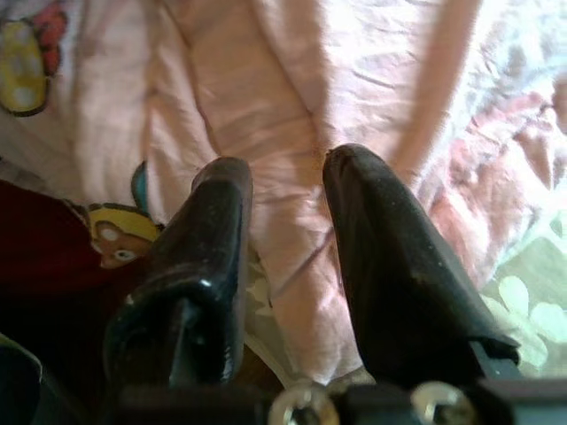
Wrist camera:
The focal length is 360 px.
[request] Is pixel (279, 86) more in the foreground than pixel (221, 395)? Format: JSON
[reply] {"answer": false}
[request] Which of pixel (13, 96) and pixel (162, 198) is at the front, depth-wise? Format: JSON
[reply] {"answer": "pixel (162, 198)"}
[request] Give the depth of pixel (137, 92) relative to the camera. In inches, please. Format: JSON
[reply] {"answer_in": 8.4}
[request] Kindly provide the distance between pixel (162, 198) and pixel (137, 92). In inches, please. Format: JSON
[reply] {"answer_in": 2.6}
